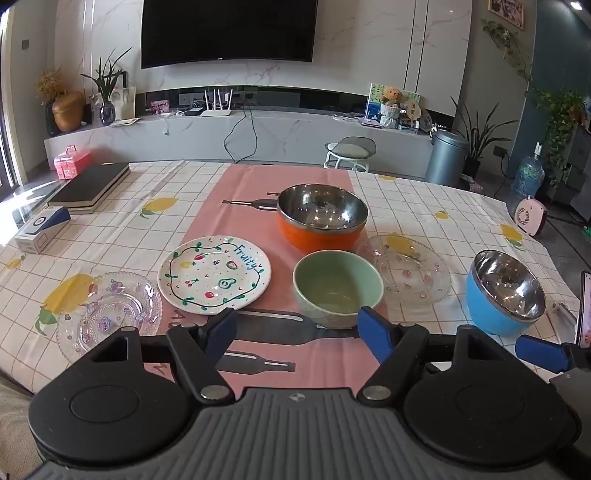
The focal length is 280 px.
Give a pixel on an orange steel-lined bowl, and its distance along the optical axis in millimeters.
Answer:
(321, 216), 395 millimeters

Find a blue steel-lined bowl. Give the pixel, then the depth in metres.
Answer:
[505,292], 0.294 metres

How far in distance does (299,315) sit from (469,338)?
0.235 metres

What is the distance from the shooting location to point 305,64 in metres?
1.559

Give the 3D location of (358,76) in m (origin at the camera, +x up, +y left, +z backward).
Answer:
(1.168, -0.423, -1.607)

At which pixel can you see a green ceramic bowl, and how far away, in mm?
[338, 286], 323 mm

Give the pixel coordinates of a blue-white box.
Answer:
(42, 226)

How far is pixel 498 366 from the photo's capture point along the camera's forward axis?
0.060 meters

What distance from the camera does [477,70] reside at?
146.8cm

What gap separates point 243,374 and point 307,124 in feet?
5.322

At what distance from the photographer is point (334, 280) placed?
323 mm

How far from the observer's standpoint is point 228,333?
0.118 meters

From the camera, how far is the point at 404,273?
0.371 m

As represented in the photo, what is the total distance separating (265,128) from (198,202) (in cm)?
130.3

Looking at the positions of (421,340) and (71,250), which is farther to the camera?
(71,250)

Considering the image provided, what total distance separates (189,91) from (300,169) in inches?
61.56

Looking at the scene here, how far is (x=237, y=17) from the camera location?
4.123 ft

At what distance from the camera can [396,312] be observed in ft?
1.041

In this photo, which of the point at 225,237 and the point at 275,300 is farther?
the point at 225,237

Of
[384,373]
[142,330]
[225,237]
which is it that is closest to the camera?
[384,373]

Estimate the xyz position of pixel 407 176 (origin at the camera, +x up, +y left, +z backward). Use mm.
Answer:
(494, -782, -1792)
